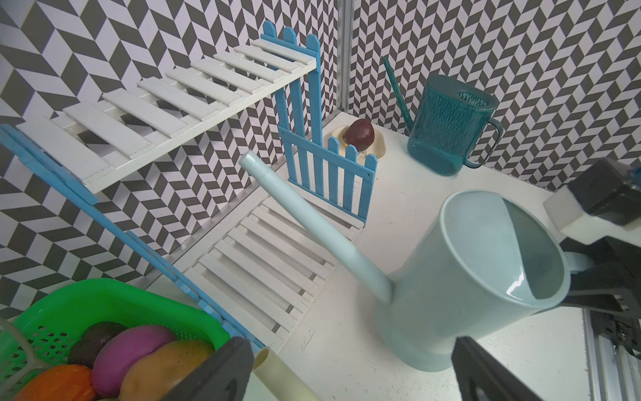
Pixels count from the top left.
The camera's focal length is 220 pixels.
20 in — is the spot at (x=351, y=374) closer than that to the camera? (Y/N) Y
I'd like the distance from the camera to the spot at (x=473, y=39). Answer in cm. I'd say 52.9 cm.
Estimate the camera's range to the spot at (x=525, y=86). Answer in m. Maybe 0.531 m.
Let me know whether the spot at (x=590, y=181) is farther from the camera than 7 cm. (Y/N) Y
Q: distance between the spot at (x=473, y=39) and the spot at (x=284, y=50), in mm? Roughly 487 mm in a straight line.
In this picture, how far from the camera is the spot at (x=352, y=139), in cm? That's 59.8 cm.
